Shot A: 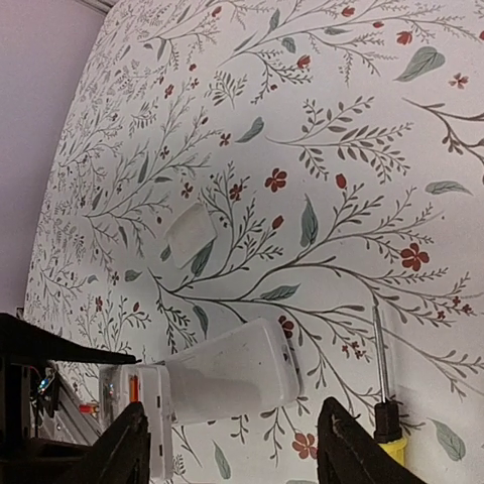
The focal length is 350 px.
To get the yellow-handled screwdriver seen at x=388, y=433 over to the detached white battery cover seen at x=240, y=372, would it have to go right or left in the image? Left
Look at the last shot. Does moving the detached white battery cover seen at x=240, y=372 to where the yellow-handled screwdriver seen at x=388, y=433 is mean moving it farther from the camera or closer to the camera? Closer
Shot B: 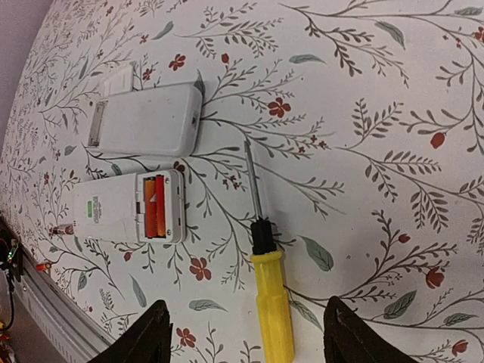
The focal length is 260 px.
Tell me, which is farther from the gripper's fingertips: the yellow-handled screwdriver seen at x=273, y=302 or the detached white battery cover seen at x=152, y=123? The detached white battery cover
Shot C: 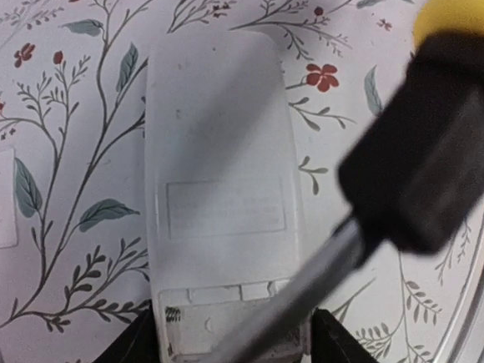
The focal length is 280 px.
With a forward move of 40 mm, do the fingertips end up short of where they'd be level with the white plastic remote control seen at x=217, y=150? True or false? False
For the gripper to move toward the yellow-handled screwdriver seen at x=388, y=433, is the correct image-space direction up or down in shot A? Down
